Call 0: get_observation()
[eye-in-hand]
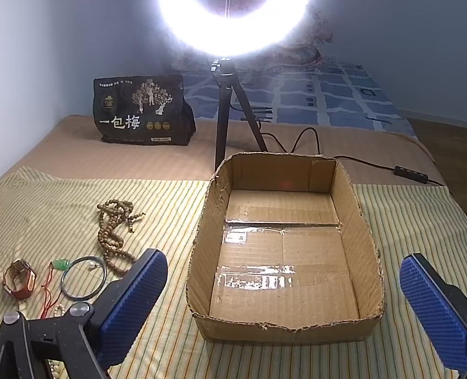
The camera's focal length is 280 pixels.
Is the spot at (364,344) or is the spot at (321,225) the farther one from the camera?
Between the spot at (364,344) and the spot at (321,225), the one lying at greater depth is the spot at (321,225).
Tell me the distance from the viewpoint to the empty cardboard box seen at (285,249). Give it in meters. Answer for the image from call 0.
The scene depth at the empty cardboard box seen at (285,249) is 0.338 m.
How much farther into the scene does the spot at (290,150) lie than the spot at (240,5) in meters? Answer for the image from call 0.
The depth of the spot at (290,150) exceeds that of the spot at (240,5) by 0.187 m.
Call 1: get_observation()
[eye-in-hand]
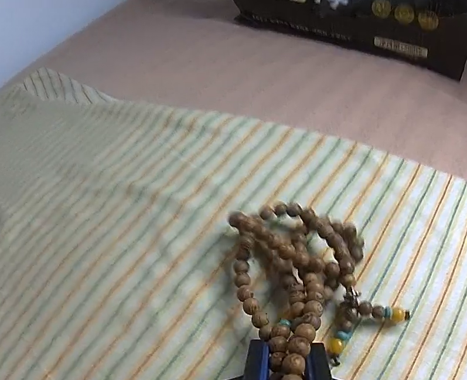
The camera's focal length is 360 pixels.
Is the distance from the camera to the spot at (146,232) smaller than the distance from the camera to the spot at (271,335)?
no
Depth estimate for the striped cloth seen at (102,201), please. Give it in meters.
The scene depth at the striped cloth seen at (102,201) is 0.199 m.
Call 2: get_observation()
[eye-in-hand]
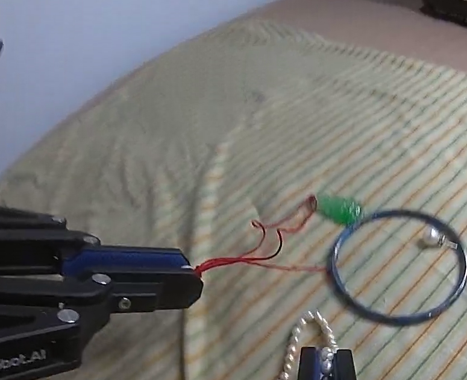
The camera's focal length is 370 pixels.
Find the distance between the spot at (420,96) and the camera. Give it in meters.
From where the picture was taken, the spot at (420,96) is about 0.266 m away.
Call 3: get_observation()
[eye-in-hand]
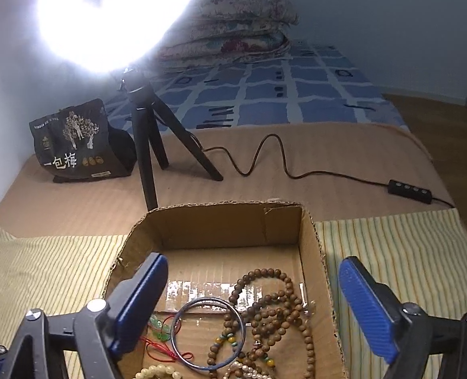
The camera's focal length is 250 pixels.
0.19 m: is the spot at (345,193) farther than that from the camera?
yes
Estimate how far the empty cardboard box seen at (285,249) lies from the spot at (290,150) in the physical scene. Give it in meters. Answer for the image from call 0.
Between the spot at (290,150) and the empty cardboard box seen at (285,249), the distance is 0.263 m.
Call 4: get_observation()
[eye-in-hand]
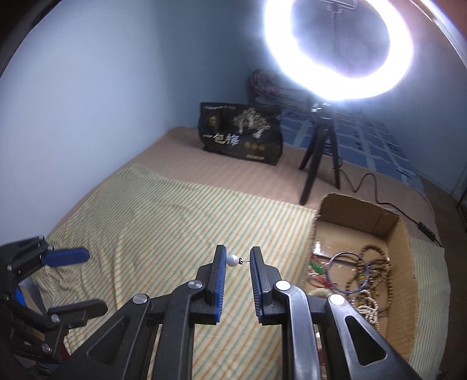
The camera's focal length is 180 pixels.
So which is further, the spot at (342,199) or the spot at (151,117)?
Ranking the spot at (342,199) and the spot at (151,117) by depth, the farther comes out as the spot at (151,117).
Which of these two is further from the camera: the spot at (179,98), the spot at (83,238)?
Seen from the camera, of the spot at (179,98) and the spot at (83,238) the further one is the spot at (179,98).
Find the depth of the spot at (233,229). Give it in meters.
The distance between the lens and the spot at (233,229) is 0.307 m.
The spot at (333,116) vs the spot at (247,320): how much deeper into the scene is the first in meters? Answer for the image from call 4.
The depth of the spot at (333,116) exceeds that of the spot at (247,320) by 0.080 m.
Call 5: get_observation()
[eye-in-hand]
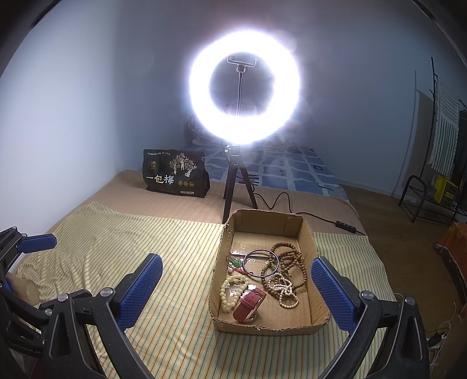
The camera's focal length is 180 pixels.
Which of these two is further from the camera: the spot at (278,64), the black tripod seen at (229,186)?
Ranking the spot at (278,64) and the black tripod seen at (229,186) by depth, the farther comes out as the black tripod seen at (229,186).
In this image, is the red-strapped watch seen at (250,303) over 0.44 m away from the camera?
no
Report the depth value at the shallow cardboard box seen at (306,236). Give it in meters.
The shallow cardboard box seen at (306,236) appears at a camera distance of 0.362 m.
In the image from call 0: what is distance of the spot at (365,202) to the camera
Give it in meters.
The camera is separated from the spot at (365,202) by 0.403 m.
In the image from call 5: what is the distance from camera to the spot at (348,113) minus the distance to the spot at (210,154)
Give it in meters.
Compared with the spot at (210,154), the spot at (348,113) is farther from the lens by 0.248 m.
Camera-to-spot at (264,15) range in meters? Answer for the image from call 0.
In camera coordinates, the spot at (264,15) has a depth of 0.343 m.
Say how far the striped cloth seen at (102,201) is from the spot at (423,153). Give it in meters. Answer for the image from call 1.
From the striped cloth seen at (102,201) to the spot at (423,153) it is 0.191 m.
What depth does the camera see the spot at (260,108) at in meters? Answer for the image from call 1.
The depth of the spot at (260,108) is 0.240 m.
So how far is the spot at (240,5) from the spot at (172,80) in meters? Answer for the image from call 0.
The straight-line distance between the spot at (240,5) and the spot at (172,80) is 0.218 m.
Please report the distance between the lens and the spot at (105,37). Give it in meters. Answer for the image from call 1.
The spot at (105,37) is at a depth of 0.389 m.
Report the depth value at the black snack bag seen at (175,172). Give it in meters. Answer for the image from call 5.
The black snack bag seen at (175,172) sits 0.562 m from the camera.
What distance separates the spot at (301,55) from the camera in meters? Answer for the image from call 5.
The camera is separated from the spot at (301,55) by 1.142 m.
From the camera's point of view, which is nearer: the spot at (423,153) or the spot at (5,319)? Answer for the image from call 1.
Weighing the spot at (423,153) against the spot at (5,319) for camera distance, the nearer is the spot at (5,319).
